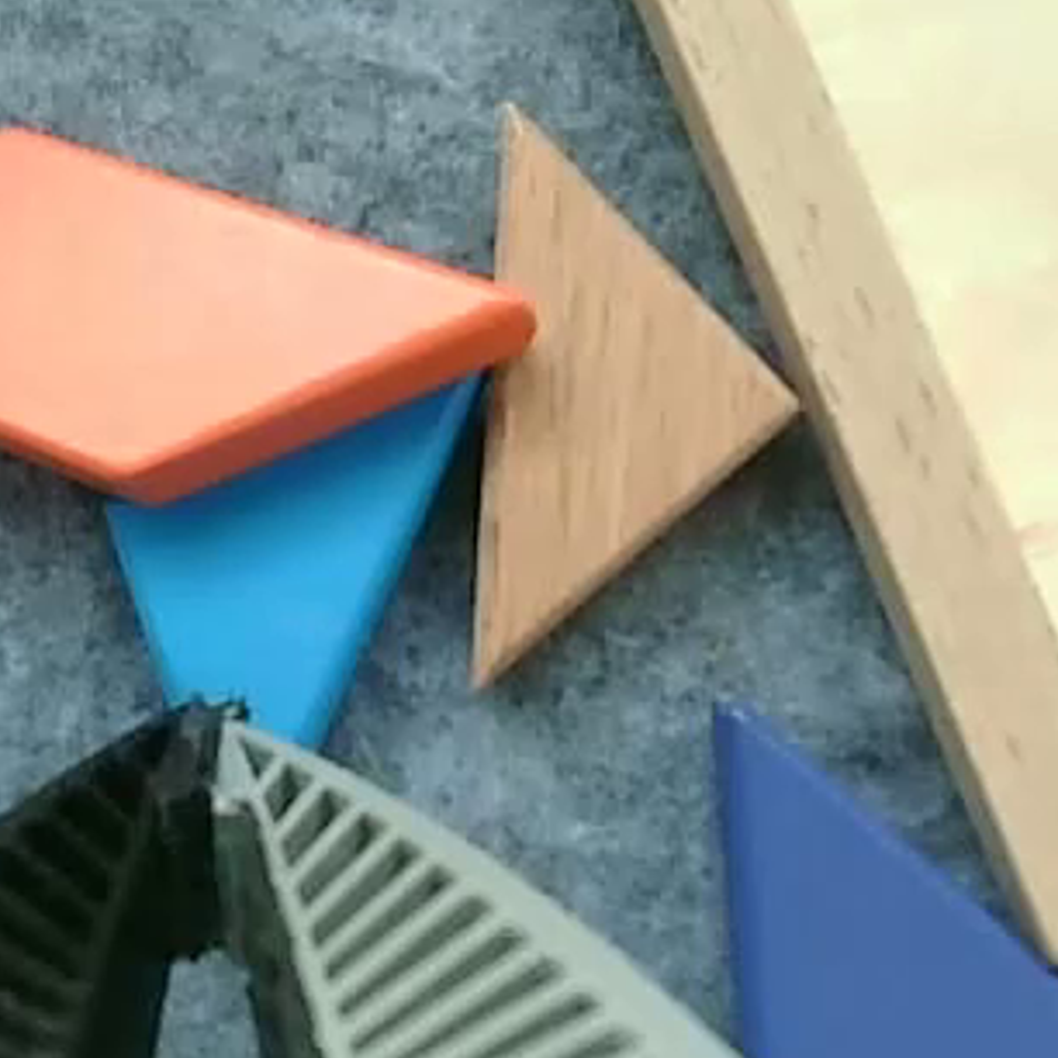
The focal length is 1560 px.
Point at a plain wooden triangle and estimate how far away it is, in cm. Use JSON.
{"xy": [634, 402], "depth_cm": 12.0}
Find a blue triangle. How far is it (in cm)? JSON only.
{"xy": [904, 1021], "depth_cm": 11.1}
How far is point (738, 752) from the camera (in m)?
0.122
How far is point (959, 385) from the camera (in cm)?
12.2
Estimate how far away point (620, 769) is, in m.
0.128
